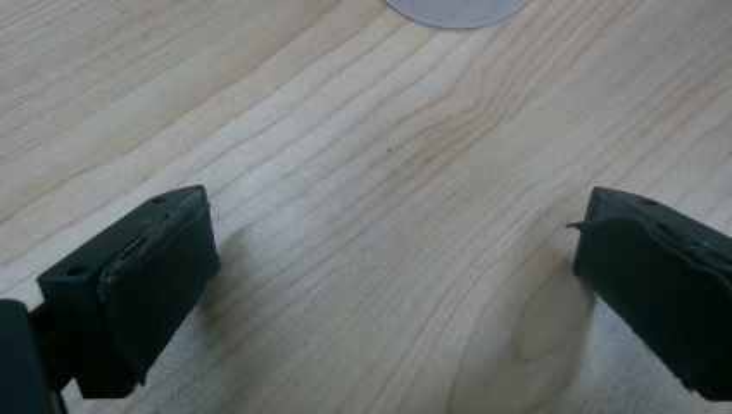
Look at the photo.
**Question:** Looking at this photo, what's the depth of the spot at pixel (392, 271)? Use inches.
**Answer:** 3.8 inches

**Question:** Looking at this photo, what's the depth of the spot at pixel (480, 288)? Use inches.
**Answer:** 3.7 inches

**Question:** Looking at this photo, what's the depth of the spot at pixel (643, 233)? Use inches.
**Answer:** 2.7 inches

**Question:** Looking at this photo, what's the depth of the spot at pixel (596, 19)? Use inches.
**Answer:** 5.1 inches

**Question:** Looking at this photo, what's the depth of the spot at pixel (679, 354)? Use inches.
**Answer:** 2.5 inches

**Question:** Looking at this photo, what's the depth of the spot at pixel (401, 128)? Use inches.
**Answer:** 4.4 inches

